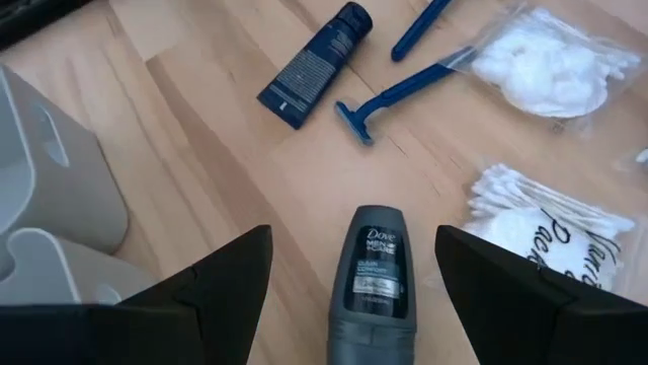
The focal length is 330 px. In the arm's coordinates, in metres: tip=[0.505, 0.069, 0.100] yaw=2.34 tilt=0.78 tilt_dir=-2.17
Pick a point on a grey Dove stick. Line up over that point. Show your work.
Grey Dove stick: pixel (370, 276)
Spot straight below the gripper: (372, 274)
Gap right in the picture ≈ -0.001 m
Gap up in the picture ≈ -0.001 m
Picture right, in the arm's axes = (cos(yaw), sin(yaw)) = (cos(2.34), sin(2.34)) = (-0.696, 0.718)
Picture up, in the arm's axes = (-sin(yaw), cos(yaw)) = (-0.718, -0.696)
Move = gap right × picture right + gap up × picture up = -0.001 × (-0.696, 0.718) + (-0.001) × (-0.718, -0.696) = (0.001, 0.000) m
New position = tip + move = (0.505, 0.069) + (0.001, 0.000) = (0.506, 0.069) m
Distance to move = √(0.001² + 0.000²) = 0.001 m
Lined up before the move (within 0.02 m)? 0.001 < 0.02, so yes
